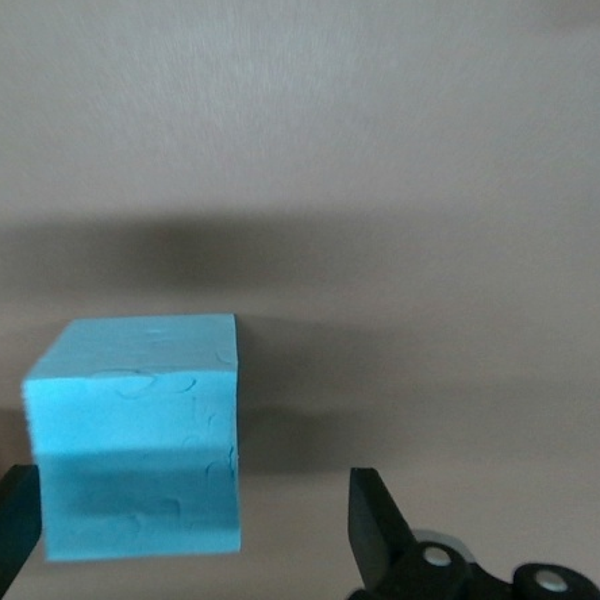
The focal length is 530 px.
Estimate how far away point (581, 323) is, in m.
0.205
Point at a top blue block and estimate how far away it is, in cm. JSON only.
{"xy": [137, 343], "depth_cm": 17.0}
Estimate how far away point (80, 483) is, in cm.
14.7
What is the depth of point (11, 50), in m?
0.178
